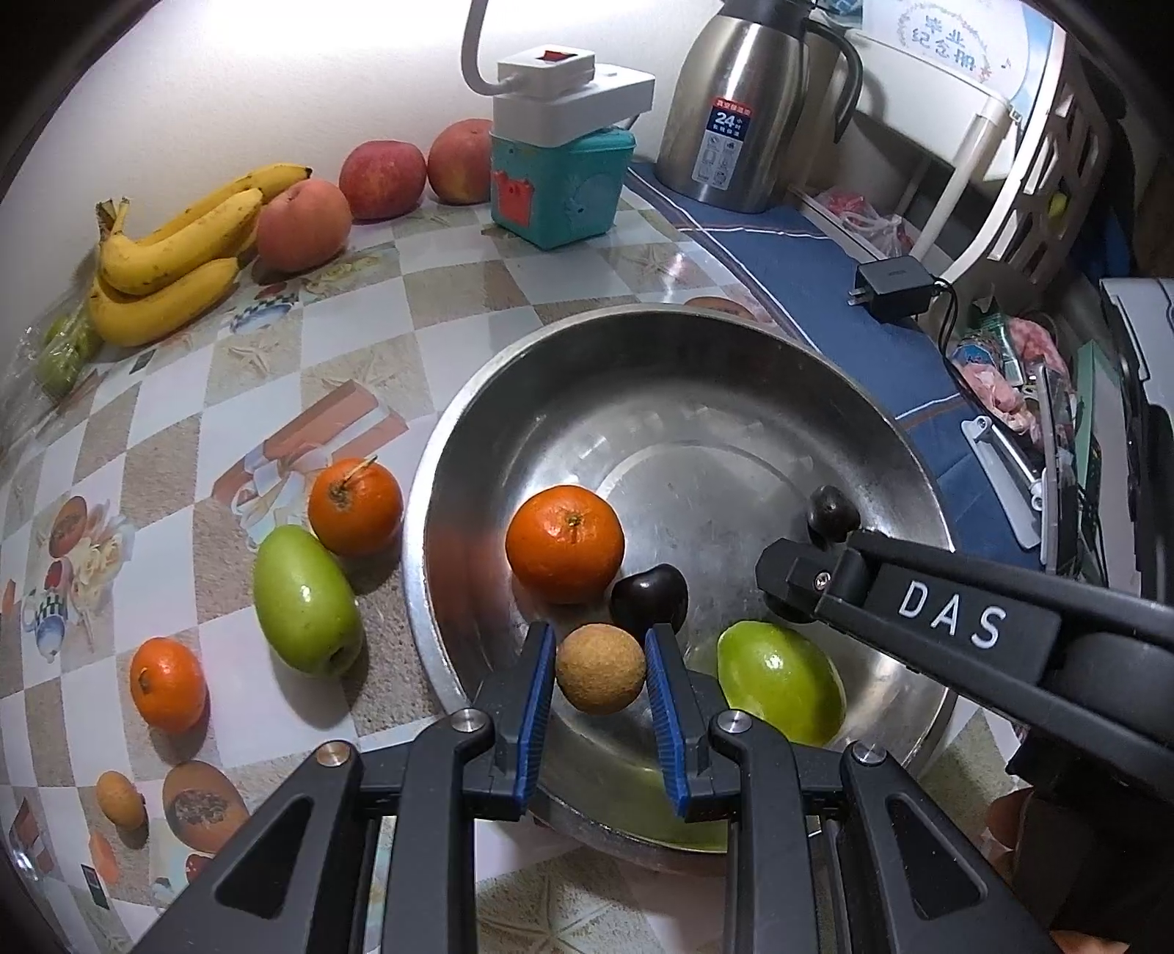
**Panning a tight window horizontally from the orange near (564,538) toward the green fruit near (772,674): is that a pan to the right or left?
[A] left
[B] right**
[B]

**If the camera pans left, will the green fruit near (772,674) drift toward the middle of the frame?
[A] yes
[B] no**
[B]

